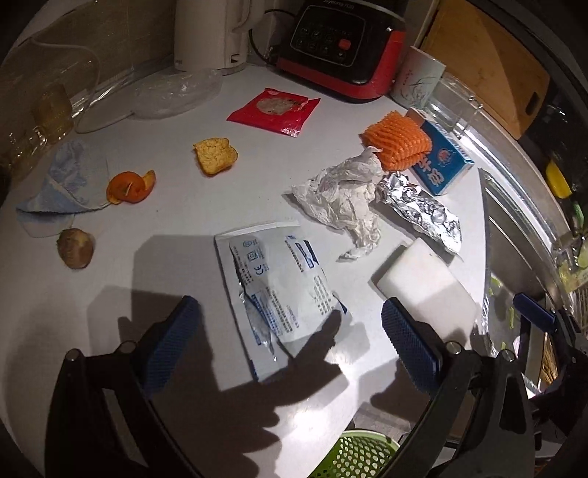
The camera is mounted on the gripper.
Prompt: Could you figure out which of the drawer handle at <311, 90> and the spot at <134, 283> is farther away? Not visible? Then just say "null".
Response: null

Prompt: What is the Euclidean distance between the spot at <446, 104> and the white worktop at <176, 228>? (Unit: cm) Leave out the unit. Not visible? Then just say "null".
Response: 54

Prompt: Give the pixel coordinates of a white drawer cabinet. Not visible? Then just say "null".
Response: null

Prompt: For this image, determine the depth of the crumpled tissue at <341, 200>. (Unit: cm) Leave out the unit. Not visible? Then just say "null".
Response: 18

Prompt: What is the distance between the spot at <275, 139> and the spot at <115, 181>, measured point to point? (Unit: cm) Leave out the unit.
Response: 17

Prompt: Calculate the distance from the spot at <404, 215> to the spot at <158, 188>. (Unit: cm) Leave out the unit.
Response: 23

